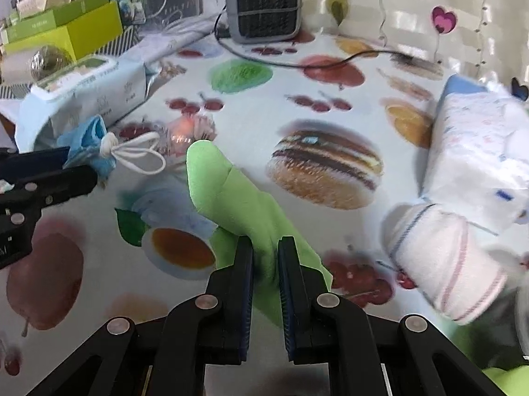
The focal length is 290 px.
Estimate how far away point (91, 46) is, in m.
0.403
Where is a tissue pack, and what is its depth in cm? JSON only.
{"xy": [485, 163], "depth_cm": 14.9}
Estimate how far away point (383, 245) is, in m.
0.177
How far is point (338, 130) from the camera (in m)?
0.262
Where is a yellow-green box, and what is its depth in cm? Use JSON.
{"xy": [100, 25], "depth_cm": 40.7}
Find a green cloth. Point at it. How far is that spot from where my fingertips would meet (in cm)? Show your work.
Where the fingertips would meet: at (264, 252), depth ≈ 12.9 cm
Green cloth: at (221, 192), depth ≈ 12.1 cm
Forward = object depth − fingertip depth = 12.1 − 12.9 = -0.8 cm
Right of the fingertips ≈ -1.8 cm
Down from the fingertips ≈ -2.9 cm
Distance = √(forward² + right² + down²) = √((-0.8)² + (-1.8)² + (-2.9)²) = 3.5 cm
